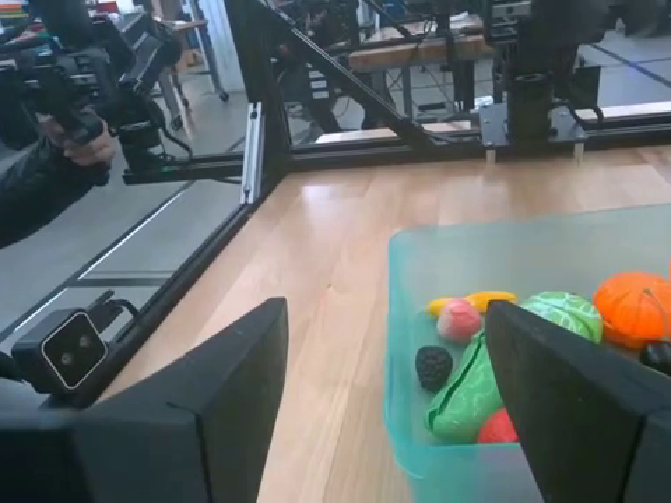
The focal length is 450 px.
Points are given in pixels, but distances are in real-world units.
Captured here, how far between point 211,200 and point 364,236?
2792 mm

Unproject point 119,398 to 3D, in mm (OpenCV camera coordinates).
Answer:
(-29, 20, 62)

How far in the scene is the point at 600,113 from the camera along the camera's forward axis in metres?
0.57

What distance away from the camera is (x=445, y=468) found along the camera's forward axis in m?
0.18

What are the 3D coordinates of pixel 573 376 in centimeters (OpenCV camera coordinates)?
(3.8, 2.0, 7.2)

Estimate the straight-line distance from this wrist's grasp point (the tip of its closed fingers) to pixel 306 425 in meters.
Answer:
0.19

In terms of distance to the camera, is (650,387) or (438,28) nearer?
(650,387)

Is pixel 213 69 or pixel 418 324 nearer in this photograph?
pixel 418 324

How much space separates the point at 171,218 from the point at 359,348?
284.2 cm

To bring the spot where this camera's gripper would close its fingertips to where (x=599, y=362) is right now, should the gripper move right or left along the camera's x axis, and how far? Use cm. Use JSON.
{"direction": "right", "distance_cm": 2.8}

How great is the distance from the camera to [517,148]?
1.878 feet

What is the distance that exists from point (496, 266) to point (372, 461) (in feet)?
0.54

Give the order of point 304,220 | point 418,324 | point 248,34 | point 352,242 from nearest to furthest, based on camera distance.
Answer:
point 418,324, point 352,242, point 304,220, point 248,34

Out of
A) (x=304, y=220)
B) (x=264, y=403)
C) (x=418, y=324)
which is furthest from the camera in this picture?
(x=304, y=220)

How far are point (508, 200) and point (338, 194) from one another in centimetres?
20.8

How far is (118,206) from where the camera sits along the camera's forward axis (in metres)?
3.37

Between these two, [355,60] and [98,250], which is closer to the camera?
[355,60]

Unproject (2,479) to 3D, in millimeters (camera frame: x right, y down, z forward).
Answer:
(-27, 18, 37)

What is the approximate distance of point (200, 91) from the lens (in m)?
5.09

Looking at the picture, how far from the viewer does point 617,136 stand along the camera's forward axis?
55.1 cm

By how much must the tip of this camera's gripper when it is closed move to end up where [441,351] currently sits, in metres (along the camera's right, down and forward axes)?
(0.052, 0.045, 0.173)

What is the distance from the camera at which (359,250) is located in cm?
45.3

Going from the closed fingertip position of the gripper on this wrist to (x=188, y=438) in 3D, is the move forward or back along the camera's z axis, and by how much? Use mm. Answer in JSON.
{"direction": "back", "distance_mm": 54}

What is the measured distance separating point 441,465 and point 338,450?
0.293 ft

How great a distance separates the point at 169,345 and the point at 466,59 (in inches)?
68.40

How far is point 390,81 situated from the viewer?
1829mm

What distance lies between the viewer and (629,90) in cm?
325.1
